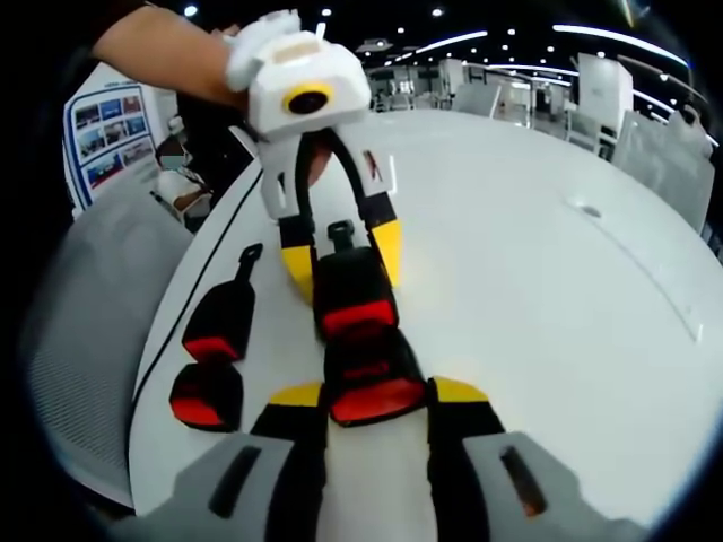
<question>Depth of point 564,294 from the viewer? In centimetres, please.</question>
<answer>14.8 centimetres</answer>
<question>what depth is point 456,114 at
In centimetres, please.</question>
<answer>102.5 centimetres</answer>
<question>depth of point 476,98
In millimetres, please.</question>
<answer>1038 millimetres</answer>
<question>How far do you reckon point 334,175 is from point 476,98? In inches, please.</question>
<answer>51.1 inches</answer>
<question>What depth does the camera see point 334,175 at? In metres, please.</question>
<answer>0.409 metres</answer>
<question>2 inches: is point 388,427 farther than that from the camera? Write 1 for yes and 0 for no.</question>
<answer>1</answer>
